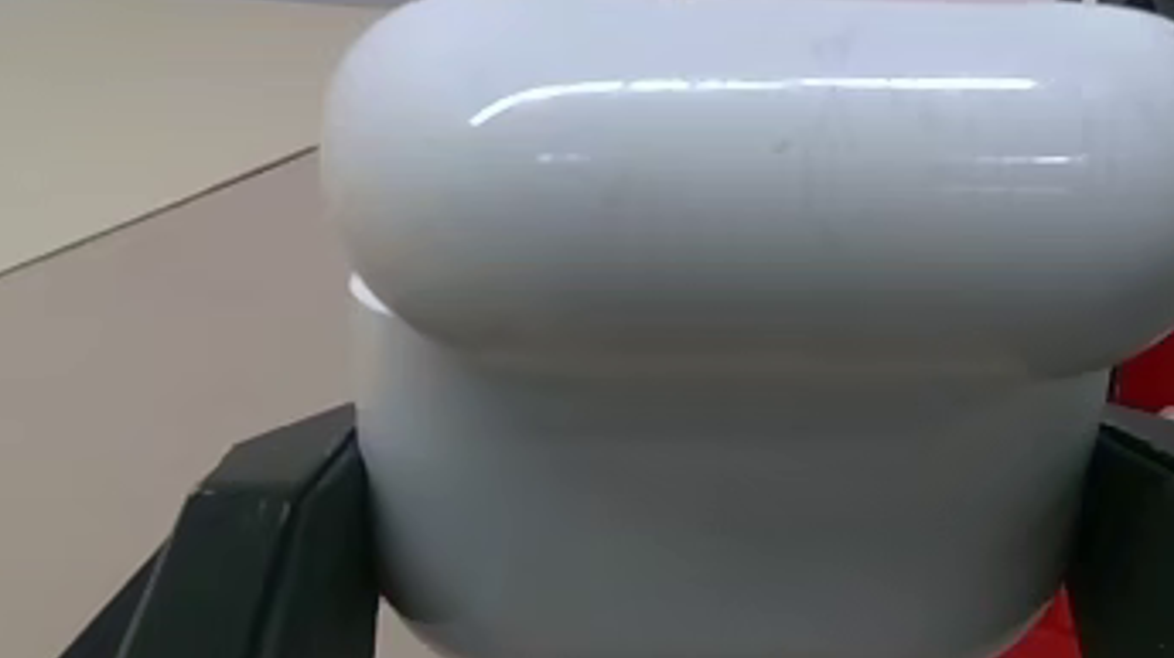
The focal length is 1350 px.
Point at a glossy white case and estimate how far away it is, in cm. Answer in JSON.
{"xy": [752, 294], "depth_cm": 7.1}
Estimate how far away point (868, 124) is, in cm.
6.9
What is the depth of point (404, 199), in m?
0.069
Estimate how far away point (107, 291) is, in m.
0.374
